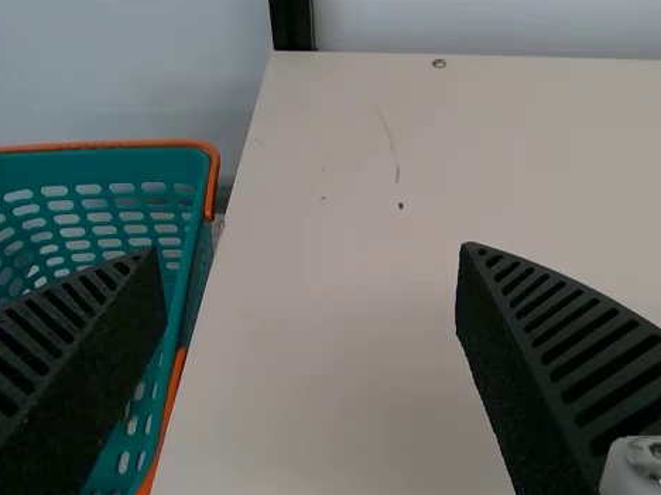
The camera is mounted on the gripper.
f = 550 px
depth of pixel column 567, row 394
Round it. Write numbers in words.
Eight centimetres
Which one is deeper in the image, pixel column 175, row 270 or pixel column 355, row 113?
Pixel column 175, row 270
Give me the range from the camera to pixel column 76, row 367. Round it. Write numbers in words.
Nine centimetres
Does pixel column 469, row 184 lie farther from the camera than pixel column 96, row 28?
No
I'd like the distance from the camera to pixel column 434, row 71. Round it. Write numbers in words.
Fifty-three centimetres
